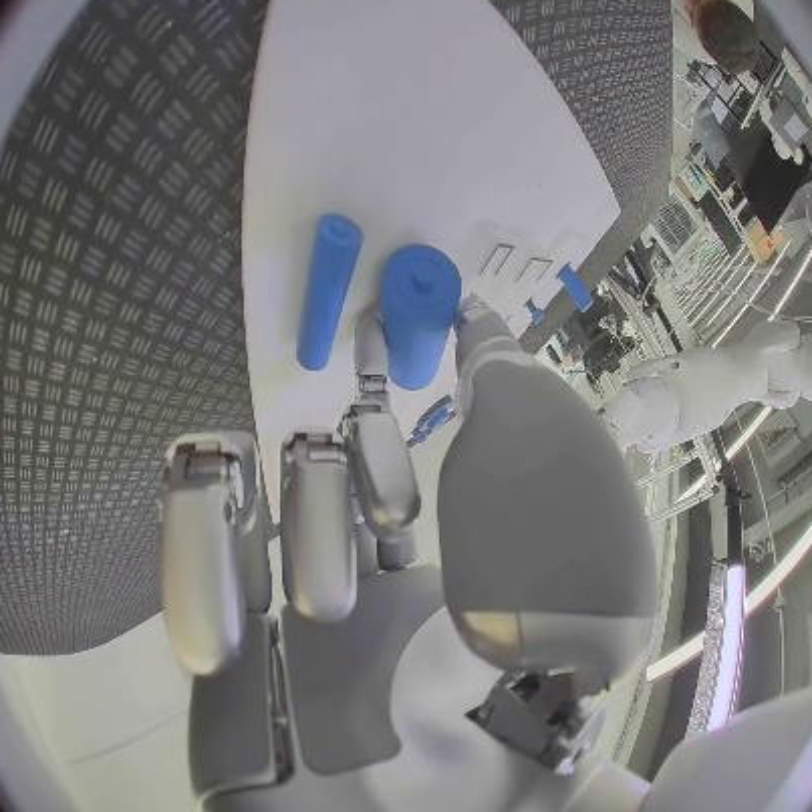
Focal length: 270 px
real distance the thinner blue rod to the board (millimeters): 52
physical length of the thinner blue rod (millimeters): 49
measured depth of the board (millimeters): 62
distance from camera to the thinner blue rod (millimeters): 79
